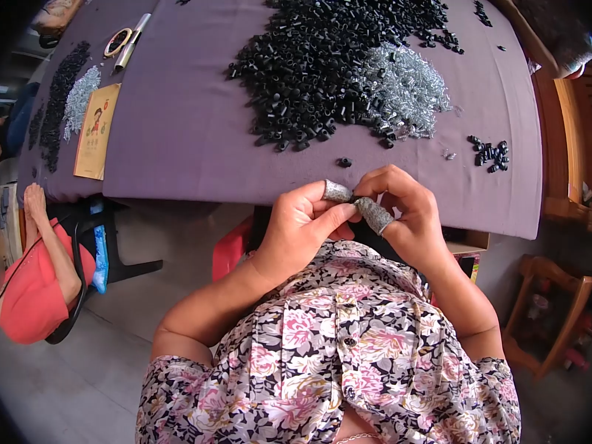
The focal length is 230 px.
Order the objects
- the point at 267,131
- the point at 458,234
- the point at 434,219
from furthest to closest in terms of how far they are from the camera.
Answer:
1. the point at 458,234
2. the point at 267,131
3. the point at 434,219

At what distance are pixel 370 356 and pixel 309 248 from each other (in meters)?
0.12

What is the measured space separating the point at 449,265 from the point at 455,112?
252 mm

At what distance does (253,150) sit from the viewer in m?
0.30

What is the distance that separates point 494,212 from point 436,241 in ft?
0.72

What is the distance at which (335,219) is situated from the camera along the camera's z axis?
0.759ft

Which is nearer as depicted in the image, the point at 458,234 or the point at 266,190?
the point at 266,190

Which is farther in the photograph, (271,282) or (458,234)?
(458,234)

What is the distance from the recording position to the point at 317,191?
9.17 inches

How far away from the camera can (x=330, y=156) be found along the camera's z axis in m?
0.29

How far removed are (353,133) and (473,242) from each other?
79.1 centimetres

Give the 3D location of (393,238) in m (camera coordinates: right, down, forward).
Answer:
(0.097, 0.016, 0.213)

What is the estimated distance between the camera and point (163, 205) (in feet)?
2.95

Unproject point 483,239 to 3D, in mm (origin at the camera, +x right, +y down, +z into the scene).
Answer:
(713, 53, 643)

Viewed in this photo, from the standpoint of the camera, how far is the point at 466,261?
70.4 cm

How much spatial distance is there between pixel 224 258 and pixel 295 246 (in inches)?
7.63

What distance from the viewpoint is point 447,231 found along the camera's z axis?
771 mm

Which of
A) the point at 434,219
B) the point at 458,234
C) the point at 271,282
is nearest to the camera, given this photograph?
the point at 434,219

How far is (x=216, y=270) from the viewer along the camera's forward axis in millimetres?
360

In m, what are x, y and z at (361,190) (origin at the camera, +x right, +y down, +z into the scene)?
(0.068, -0.033, 0.229)

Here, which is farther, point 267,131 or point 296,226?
point 267,131

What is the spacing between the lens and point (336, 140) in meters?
0.29

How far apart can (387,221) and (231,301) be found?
0.19m
